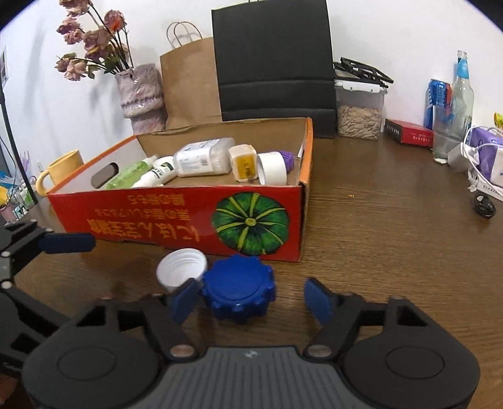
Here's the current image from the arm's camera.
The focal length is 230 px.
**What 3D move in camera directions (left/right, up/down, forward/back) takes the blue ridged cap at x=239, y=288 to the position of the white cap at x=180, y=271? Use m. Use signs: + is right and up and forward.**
[-0.048, +0.004, +0.032]

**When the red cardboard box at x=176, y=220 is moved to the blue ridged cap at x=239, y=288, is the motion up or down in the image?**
down

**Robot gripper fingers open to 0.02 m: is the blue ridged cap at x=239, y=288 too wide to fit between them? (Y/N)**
Y

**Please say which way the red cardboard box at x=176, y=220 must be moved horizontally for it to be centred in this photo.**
right

